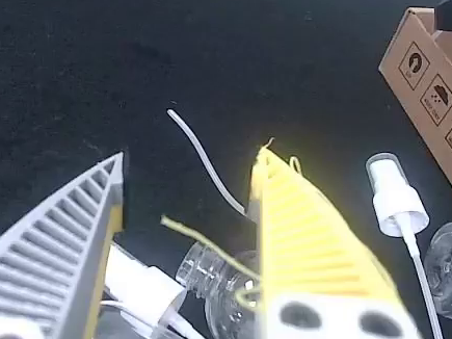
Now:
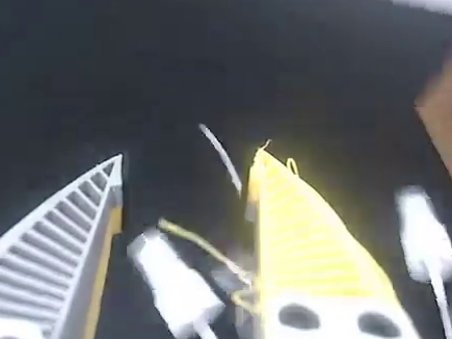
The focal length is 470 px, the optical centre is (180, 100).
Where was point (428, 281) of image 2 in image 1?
[400, 236]
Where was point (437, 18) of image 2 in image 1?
out of view
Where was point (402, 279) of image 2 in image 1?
[376, 240]
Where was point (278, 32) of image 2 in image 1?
[234, 10]
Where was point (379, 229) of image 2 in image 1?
[349, 194]
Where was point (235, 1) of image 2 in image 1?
out of view
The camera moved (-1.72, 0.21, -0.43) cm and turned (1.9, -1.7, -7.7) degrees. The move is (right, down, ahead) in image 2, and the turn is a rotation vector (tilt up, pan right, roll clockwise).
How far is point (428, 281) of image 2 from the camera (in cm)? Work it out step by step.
Same point in image 1: (400, 236)
Lens distortion: small
With the camera's turn undone = (400, 236) rotated by (-1.9, 1.7, 7.7) degrees = (398, 285)
Parallax in x = 398 − 428 = -30 px
Pixels from centre = 398 − 180 = 218 px
Depth = (focal length × move right − pixels from centre × move ahead) ÷ parallax = (470 × (-1.72) − 218 × (-0.43)) ÷ (-30) = (-808.4 − (-93.74)) ÷ (-30) = -714.66 ÷ (-30) = 23.8 cm
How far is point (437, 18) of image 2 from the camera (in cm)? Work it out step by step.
Same point in image 1: out of view, so can't triangulate
Depth ≈ 47.1 cm
